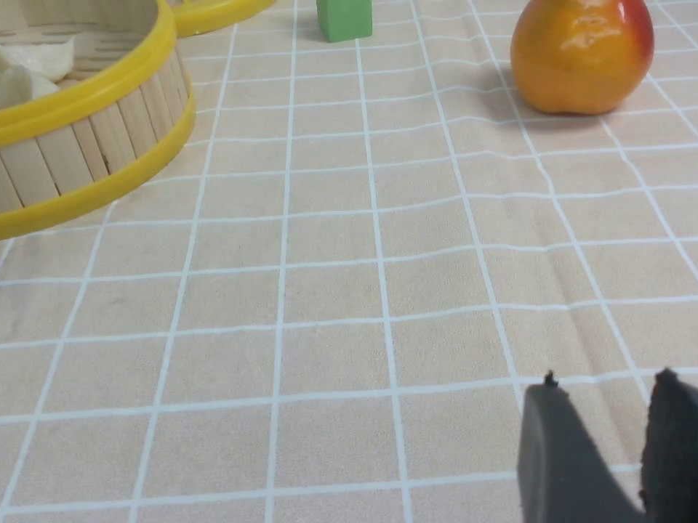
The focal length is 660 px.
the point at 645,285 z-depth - 29.9 cm.
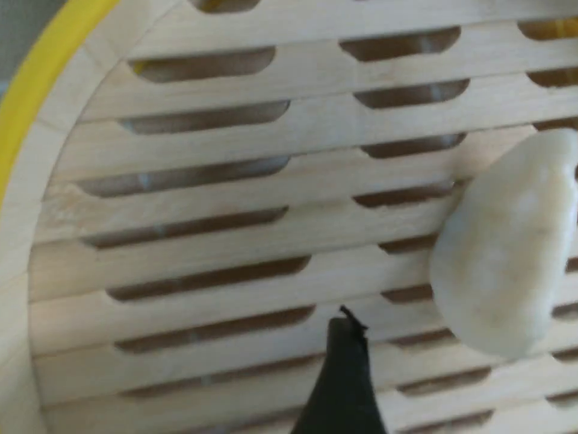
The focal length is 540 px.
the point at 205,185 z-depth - 13.3 cm.
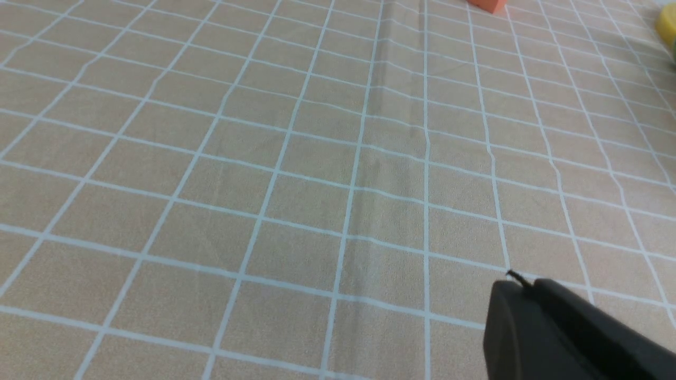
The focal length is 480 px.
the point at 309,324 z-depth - 22.5 cm.
